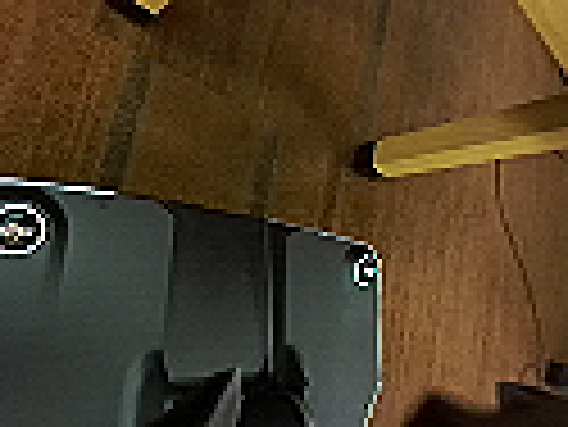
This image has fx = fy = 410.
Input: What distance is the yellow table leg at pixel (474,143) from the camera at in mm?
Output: 865
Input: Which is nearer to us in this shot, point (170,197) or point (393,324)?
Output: point (170,197)
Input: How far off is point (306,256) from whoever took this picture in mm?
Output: 670
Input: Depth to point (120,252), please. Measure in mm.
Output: 498
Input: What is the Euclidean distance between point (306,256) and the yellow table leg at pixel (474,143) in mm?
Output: 473
